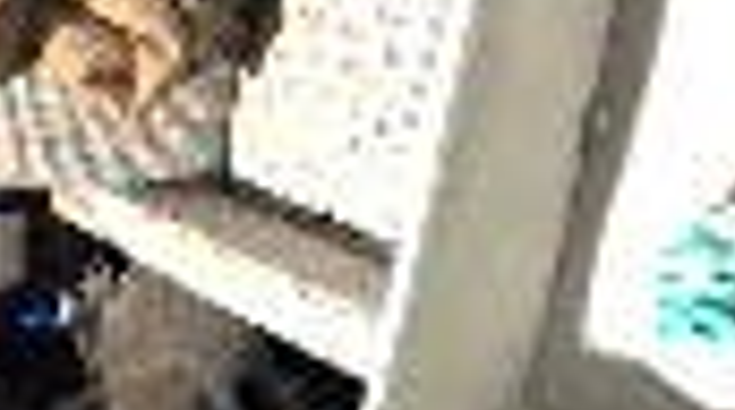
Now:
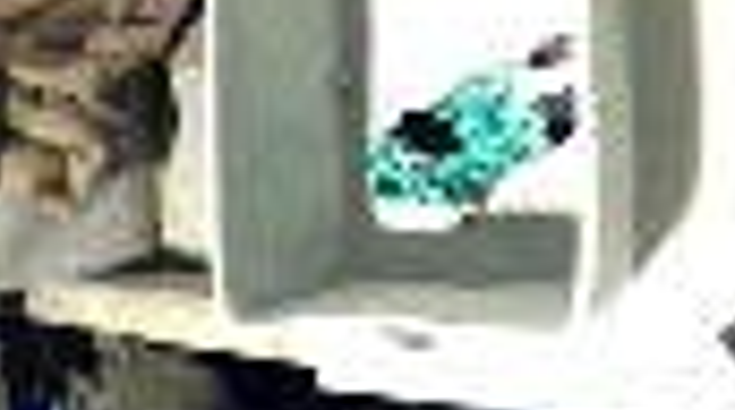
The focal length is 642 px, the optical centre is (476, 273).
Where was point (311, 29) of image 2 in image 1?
[582, 25]
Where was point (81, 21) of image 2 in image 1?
out of view
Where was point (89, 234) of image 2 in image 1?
[143, 140]
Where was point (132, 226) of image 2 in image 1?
[197, 139]
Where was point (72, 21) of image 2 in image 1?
out of view
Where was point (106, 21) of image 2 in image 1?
out of view
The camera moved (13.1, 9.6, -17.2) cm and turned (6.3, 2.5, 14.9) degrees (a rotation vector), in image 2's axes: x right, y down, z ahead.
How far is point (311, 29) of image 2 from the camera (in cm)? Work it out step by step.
Same point in image 1: (582, 25)
Lens distortion: too large to triangulate
Depth: about 45.3 cm
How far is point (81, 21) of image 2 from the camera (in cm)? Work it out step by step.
Same point in image 1: out of view, so can't triangulate
Depth: about 85.6 cm
